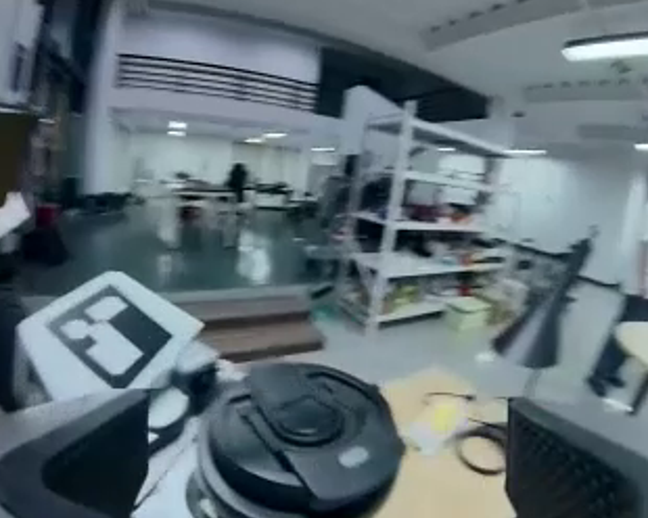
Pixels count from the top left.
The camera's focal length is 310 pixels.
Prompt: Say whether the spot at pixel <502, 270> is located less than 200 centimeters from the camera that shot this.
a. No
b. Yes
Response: a.

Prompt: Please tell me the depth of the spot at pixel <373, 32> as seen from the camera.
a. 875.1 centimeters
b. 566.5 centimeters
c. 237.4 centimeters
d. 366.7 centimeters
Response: c.

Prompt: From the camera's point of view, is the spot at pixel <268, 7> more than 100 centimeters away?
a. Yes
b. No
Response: a.

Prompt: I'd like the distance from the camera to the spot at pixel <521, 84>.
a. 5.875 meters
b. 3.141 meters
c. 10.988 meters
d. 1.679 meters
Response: b.

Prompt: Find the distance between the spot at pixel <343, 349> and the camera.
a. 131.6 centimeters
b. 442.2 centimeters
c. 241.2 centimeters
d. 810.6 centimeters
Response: c.

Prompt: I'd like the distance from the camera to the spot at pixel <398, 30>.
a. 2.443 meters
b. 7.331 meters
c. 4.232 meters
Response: a.

